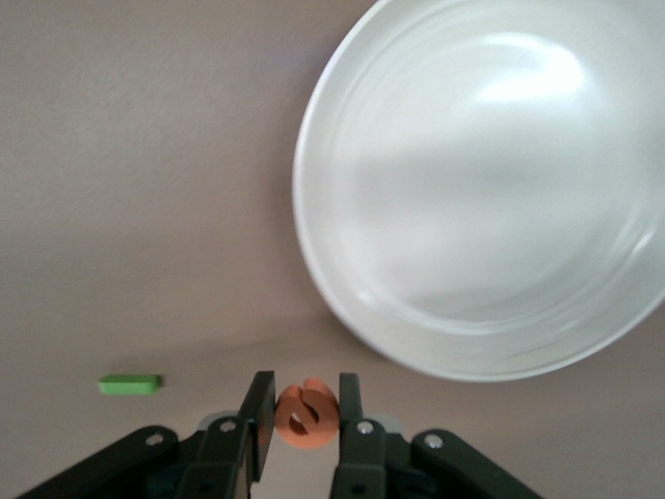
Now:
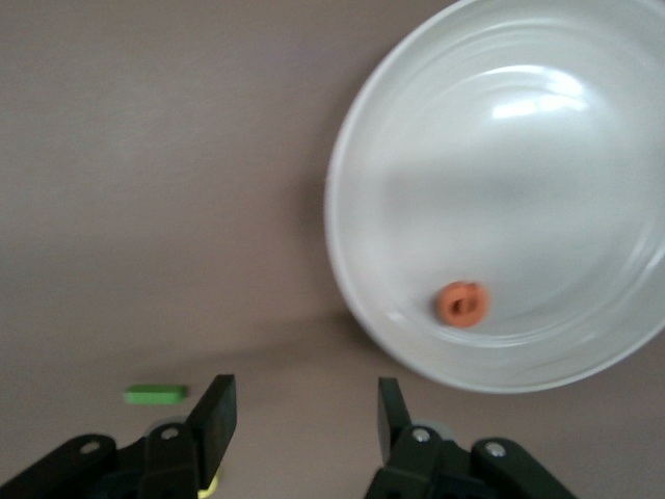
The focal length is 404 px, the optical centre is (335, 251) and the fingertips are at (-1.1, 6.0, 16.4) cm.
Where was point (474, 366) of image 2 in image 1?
[451, 354]
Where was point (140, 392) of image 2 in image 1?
[114, 382]
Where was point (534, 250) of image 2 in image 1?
[514, 234]
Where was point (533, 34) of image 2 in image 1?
[515, 1]
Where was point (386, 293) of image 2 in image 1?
[358, 280]
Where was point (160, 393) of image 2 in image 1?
[134, 383]
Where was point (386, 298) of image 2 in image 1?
[358, 286]
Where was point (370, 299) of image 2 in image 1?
[342, 287]
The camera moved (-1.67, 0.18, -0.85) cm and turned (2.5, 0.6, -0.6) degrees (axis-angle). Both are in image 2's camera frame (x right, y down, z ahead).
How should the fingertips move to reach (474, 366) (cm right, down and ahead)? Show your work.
Match in image 1: (451, 354)
Lens distortion: small
Corrected for the turn = (451, 354) rotated by (-2.5, -0.6, 0.6) degrees = (447, 374)
Disparity in x = 447 - 474 = -27 px
Pixels from centre = 447 - 335 = 112 px
Depth = (focal length * move right - pixels from centre * move ahead) / disparity = (404 * (-1.67) - 112 * (-0.85)) / (-27) = (-674.68 - (-95.2)) / (-27) = -579.48 / (-27) = 21.5 cm
Right of the camera = (x - centre x) * depth / focal length = (474 - 335) * 21.5 / 404 = 7.4 cm
Down from the camera = (y - centre y) * depth / focal length = (366 - 251) * 21.5 / 404 = 6.1 cm
Offset = (right, down, depth) - fingertips = (7.4, 6.1, 21.5) - (-1.1, 6.0, 16.4) = (8.5, 0.1, 5.1) cm
Would the fingertips close on that exact spot? no
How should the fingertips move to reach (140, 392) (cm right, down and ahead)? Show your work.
Match in image 1: (114, 382)
Lens distortion: small
Corrected for the turn = (114, 382) rotated by (-2.5, -0.6, 0.6) degrees = (104, 400)
Disparity in x = 104 - 140 = -36 px
Pixels from centre = 104 - 335 = -231 px
Depth = (focal length * move right - pixels from centre * move ahead) / disparity = (404 * (-1.67) - (-231) * (-0.85)) / (-36) = (-674.68 - 196.35) / (-36) = -871.03 / (-36) = 24.2 cm
Right of the camera ~ -11.8 cm
Down from the camera ~ 8.6 cm
Offset = (right, down, depth) - fingertips = (-11.8, 8.6, 24.2) - (-1.1, 6.0, 16.4) = (-10.7, 2.6, 7.8) cm
Would the fingertips close on that exact spot? no
